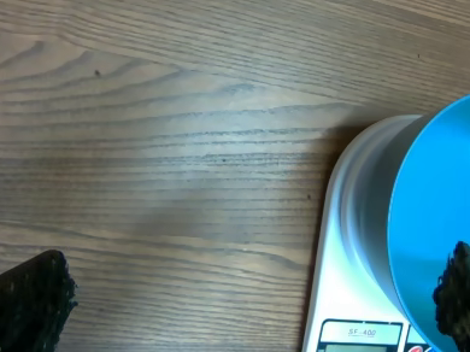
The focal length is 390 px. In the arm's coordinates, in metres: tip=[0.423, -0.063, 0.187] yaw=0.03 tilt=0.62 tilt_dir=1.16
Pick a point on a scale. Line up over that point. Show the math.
Scale: at (346, 281)
Spot straight below the gripper: (183, 207)
Gap right in the picture ≈ 0.115 m
Gap up in the picture ≈ -0.053 m
Picture right, in the arm's axes = (cos(yaw), sin(yaw)) = (cos(0.03), sin(0.03)) = (1.000, 0.030)
Picture up, in the arm's axes = (-sin(yaw), cos(yaw)) = (-0.030, 1.000)
Move = gap right × picture right + gap up × picture up = 0.115 × (1.000, 0.030) + (-0.053) × (-0.030, 1.000) = (0.117, -0.050) m
Goal = tip + move = (0.423, -0.063) + (0.117, -0.050) = (0.540, -0.113) m
Distance to move = √(0.117² + (-0.050)²) = 0.127 m
Lined up to begin with (within 0.02 m)? 0.127 ≥ 0.02, so no
